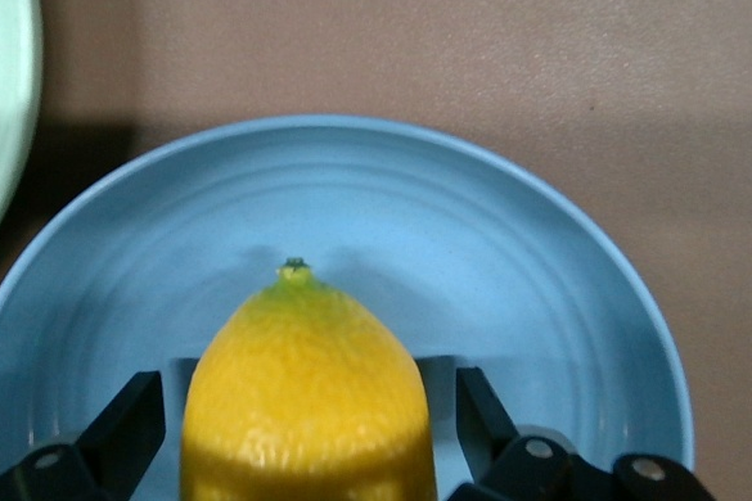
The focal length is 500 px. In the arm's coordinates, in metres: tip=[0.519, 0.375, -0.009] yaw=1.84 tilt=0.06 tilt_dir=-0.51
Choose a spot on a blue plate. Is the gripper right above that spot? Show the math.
Blue plate: at (487, 272)
Where the gripper would land: (310, 375)
Gap right in the image ~ 0.053 m
Gap up in the image ~ 0.040 m
Image right, in the arm's axes = (cos(yaw), sin(yaw)) = (cos(1.84), sin(1.84)) = (-0.266, 0.964)
Image up, in the arm's axes = (-sin(yaw), cos(yaw)) = (-0.964, -0.266)
Move = gap right * image right + gap up * image up = 0.053 * (-0.266, 0.964) + 0.040 * (-0.964, -0.266) = (-0.053, 0.040) m
New position = tip + move = (0.519, 0.375) + (-0.053, 0.040) = (0.466, 0.415) m
Distance to move = sqrt((-0.053)**2 + 0.040**2) = 0.066 m
Lined up (within 0.02 m)? 0.066 >= 0.02, so no
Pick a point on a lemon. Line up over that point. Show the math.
Lemon: at (307, 407)
Where the gripper would land: (310, 375)
Gap right in the image ~ 0.006 m
Gap up in the image ~ 0.028 m (as if seen from straight overhead; perspective puts the point's pixel below the landing spot)
Image right, in the arm's axes = (cos(yaw), sin(yaw)) = (cos(1.84), sin(1.84)) = (-0.266, 0.964)
Image up, in the arm's axes = (-sin(yaw), cos(yaw)) = (-0.964, -0.266)
Move = gap right * image right + gap up * image up = 0.006 * (-0.266, 0.964) + 0.028 * (-0.964, -0.266) = (-0.029, -0.002) m
New position = tip + move = (0.519, 0.375) + (-0.029, -0.002) = (0.490, 0.373) m
Distance to move = sqrt((-0.029)**2 + (-0.002)**2) = 0.029 m
Lined up to begin with (within 0.02 m)? 0.029 >= 0.02, so no
